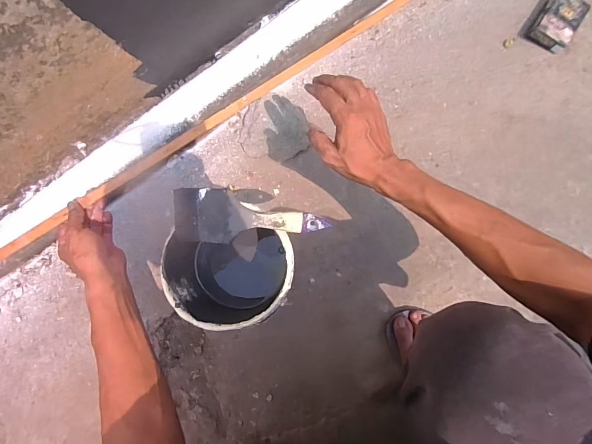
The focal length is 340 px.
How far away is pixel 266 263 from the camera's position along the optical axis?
0.563 meters

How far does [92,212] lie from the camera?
1.536 ft

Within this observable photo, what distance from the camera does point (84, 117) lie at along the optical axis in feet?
1.642

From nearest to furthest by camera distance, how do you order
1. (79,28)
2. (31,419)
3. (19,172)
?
(79,28) < (19,172) < (31,419)

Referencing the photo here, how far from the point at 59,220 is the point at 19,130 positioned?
140 mm

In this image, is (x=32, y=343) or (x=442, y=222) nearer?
(x=442, y=222)

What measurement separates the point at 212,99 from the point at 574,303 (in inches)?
21.24

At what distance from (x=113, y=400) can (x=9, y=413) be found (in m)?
0.441

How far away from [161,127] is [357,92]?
13.15 inches

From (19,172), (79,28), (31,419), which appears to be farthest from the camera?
(31,419)

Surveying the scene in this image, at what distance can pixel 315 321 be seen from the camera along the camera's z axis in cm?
61.3

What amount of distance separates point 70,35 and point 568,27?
2.480 feet

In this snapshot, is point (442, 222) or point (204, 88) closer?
point (442, 222)

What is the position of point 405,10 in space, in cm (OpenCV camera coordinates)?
(19.7, -38.6, 64.3)

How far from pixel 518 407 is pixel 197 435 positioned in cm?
56.0

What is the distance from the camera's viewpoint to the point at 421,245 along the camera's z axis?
0.618 metres

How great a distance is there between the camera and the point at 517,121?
0.618m

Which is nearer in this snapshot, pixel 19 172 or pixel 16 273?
pixel 19 172

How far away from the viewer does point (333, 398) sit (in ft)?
1.967

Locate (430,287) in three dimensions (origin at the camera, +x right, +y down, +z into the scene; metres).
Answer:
(0.228, 0.112, 0.610)

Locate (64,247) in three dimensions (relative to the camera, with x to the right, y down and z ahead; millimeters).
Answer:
(-304, 33, 416)

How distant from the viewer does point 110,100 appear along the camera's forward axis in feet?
1.670

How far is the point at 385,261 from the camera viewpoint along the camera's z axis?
61.8 centimetres
